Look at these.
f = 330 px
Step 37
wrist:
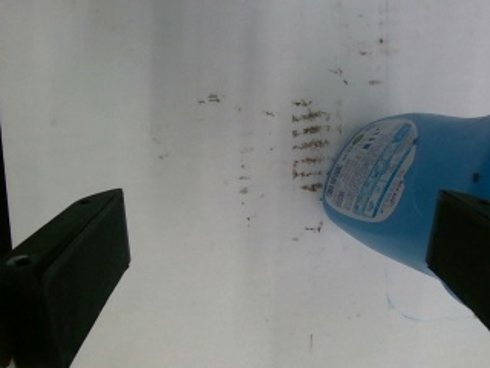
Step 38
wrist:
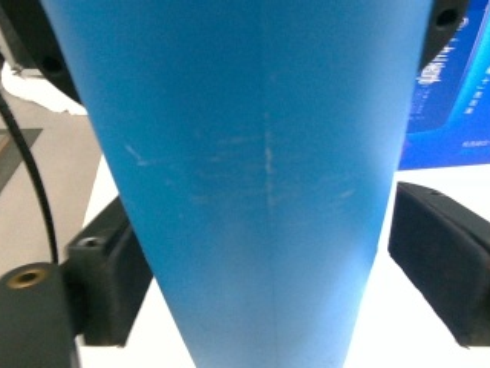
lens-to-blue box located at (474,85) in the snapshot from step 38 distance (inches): 10.2
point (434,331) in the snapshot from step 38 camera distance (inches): 7.8
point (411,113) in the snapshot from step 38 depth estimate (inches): 10.6
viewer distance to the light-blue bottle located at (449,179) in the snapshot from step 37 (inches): 5.2
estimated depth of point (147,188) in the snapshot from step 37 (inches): 10.3
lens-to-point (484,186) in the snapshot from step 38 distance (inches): 11.7
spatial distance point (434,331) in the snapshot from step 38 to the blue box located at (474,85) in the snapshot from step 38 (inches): 7.5
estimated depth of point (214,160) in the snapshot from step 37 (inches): 10.3
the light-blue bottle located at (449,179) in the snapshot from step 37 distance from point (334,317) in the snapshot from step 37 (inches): 7.3
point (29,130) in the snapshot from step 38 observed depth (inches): 60.6
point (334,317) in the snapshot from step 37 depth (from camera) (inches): 10.9
